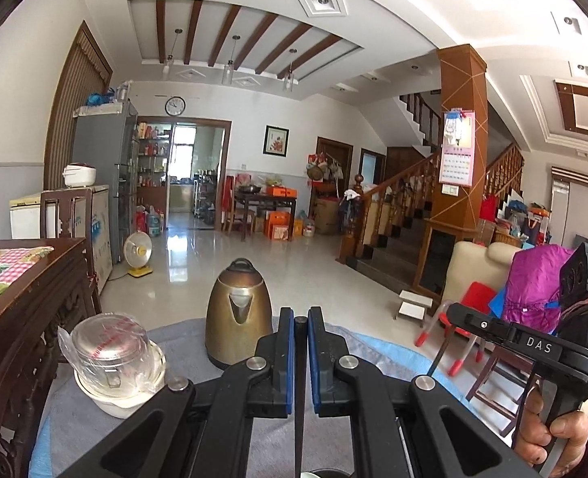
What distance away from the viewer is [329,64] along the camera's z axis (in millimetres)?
2801

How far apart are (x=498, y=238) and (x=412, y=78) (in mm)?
2641

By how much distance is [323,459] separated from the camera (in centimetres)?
27.4

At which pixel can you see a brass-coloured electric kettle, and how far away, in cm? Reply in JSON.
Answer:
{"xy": [238, 313], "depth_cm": 44.4}

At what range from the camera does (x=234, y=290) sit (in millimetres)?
451

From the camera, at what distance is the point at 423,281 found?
220.4 cm

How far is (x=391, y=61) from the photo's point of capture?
2.307 meters

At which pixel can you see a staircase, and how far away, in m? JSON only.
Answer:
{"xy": [402, 215], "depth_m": 3.461}

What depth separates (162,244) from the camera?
312.2cm

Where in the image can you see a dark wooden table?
[33, 296]

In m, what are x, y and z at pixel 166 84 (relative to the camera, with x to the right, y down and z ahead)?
(-2.220, -2.731, 3.323)

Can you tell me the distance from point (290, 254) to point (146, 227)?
7.746ft

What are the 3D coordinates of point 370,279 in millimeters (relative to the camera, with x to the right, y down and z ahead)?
(905, 470, 2814)

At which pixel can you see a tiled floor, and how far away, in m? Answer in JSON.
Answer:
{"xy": [277, 264], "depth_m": 2.996}

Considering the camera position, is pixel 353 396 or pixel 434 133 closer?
pixel 353 396

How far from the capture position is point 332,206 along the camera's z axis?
492.6cm

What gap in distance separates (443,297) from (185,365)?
6.304 ft

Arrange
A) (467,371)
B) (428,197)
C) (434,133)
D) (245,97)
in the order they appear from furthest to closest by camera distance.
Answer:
1. (434,133)
2. (245,97)
3. (428,197)
4. (467,371)

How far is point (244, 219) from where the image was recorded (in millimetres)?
4178

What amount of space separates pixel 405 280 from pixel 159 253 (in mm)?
2889

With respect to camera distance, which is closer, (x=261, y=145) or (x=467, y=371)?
(x=467, y=371)
